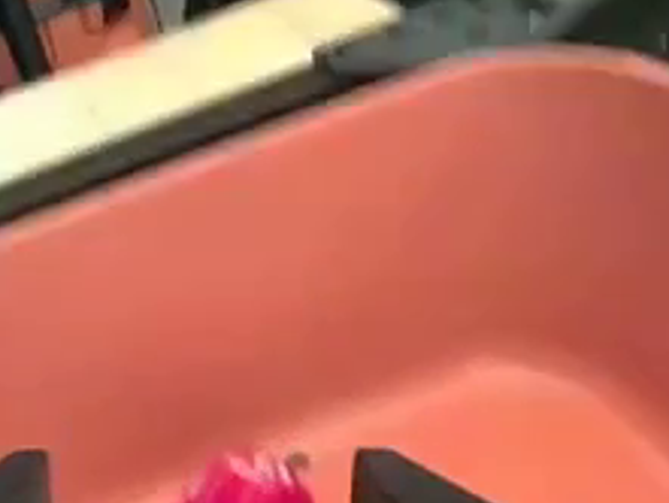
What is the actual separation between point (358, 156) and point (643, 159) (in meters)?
0.06

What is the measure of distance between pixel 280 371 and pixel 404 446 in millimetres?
35

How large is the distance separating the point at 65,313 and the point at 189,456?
0.05 meters

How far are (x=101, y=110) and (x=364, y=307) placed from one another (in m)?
0.22

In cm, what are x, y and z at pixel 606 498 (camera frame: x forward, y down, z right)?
(22.4, 5.3, 5.6)

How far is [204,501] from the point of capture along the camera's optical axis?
0.690 feet

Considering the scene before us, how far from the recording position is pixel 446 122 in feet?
0.77

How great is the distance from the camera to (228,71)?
0.44 m

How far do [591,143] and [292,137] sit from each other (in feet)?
0.21

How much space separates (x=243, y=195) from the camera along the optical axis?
22.3 cm

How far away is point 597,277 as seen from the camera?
24.0 cm

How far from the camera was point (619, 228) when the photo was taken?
230 millimetres

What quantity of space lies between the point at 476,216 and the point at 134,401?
9.3cm

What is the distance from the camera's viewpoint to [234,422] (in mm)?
246

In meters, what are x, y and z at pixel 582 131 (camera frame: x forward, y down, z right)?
(0.228, -0.025, 0.051)

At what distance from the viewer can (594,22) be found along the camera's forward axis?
0.35 metres

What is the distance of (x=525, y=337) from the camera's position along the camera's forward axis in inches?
10.19

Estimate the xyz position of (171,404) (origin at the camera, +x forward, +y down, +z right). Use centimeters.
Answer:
(23.6, 3.7, -4.0)
